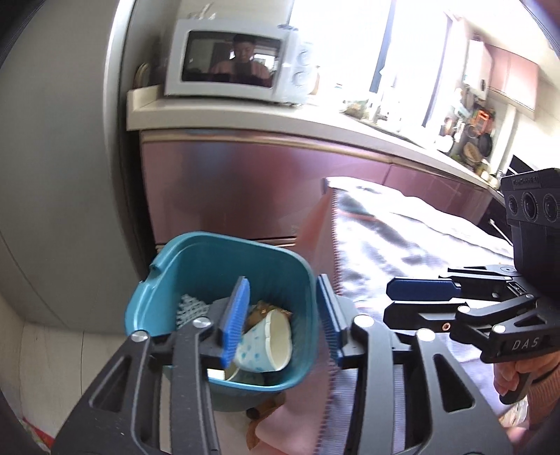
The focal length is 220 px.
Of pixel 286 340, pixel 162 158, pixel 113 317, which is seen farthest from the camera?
pixel 113 317

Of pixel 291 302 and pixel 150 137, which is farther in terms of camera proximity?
pixel 150 137

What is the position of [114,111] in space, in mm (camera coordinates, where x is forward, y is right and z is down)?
(271, -318, -218)

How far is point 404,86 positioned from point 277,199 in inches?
57.79

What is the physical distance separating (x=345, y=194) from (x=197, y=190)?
0.349m

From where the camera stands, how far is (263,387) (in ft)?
0.466

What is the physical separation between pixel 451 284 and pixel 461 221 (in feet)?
1.389

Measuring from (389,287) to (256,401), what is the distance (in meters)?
0.313

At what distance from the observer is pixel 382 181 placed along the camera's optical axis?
670mm

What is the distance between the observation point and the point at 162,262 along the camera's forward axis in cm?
23.0

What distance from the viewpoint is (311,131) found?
0.482 m

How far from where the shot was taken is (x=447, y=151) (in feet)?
4.504

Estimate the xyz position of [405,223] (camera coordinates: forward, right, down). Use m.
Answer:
(0.306, 0.198, -0.004)

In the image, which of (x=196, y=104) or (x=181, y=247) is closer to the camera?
(x=181, y=247)

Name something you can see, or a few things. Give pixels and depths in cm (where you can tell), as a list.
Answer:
- white microwave oven (230, 59): 46.5 cm
- brown wrapper (263, 311)
- teal square plastic bin (224, 269): 30.3 cm
- cream worktop (280, 118): 44.1 cm

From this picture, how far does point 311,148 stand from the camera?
1.686 ft

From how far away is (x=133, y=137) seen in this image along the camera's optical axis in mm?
370

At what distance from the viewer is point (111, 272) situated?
1.383ft
